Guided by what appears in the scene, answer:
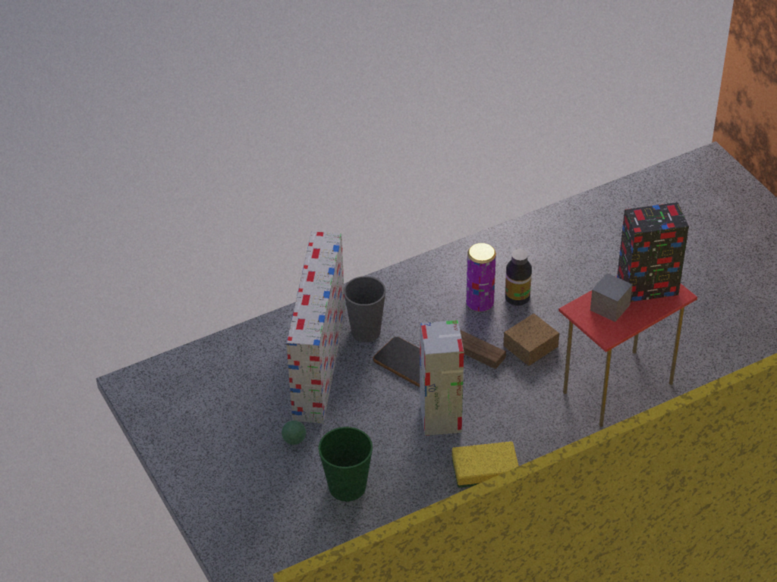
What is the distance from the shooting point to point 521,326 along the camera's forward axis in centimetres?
315.4

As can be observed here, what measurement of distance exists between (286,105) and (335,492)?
2389 millimetres

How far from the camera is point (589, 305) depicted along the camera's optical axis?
2937 mm

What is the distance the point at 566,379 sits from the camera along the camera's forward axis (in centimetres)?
305.7

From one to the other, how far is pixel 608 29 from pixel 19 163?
1854mm

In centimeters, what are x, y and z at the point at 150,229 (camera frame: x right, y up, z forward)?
(-65.5, 16.8, 472.4)

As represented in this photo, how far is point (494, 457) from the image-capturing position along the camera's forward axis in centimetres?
294.4

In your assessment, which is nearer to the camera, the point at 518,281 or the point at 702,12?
the point at 518,281

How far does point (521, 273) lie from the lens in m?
3.192

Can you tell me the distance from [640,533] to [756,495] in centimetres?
24.0

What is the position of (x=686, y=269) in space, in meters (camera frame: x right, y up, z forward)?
(0.575, 0.042, 3.312)

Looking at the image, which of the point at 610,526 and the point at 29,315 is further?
the point at 29,315

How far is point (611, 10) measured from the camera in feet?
17.841

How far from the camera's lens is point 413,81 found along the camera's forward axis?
5.187m

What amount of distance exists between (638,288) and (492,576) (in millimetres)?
611

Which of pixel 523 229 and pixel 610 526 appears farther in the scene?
pixel 523 229

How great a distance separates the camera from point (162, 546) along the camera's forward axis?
3.950 meters

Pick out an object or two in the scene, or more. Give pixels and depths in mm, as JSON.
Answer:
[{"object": "cup", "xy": [365, 307], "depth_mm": 3103}]
